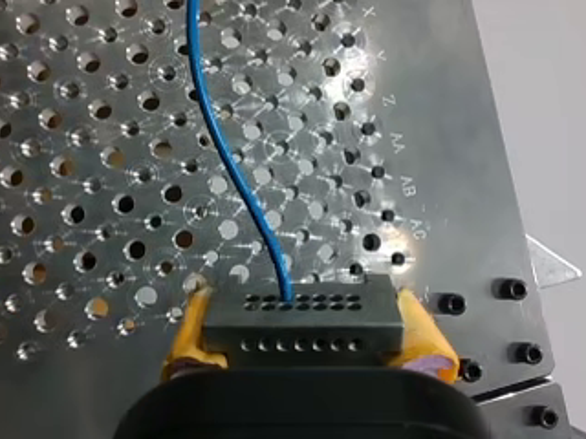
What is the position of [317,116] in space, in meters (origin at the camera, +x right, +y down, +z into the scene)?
(0.011, -0.046, 0.245)

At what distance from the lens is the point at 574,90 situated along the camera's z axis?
0.28 meters

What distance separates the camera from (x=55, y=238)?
22.6 cm

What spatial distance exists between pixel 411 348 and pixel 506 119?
189mm

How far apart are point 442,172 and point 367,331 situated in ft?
0.51

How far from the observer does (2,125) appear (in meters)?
0.23

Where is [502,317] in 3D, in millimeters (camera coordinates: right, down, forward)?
(96, 45, 253)

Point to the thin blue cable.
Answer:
(238,172)

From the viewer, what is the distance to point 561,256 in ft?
0.90

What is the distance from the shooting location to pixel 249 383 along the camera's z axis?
0.270ft

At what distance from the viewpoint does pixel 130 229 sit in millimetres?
230

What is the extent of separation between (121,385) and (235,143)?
112 mm

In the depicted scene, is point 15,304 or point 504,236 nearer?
point 15,304

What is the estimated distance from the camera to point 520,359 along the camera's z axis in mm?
251

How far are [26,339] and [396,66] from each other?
0.644 feet

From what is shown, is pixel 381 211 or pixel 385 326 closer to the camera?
pixel 385 326

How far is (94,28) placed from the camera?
0.763ft

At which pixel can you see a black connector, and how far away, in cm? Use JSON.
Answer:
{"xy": [306, 322], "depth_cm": 11.2}
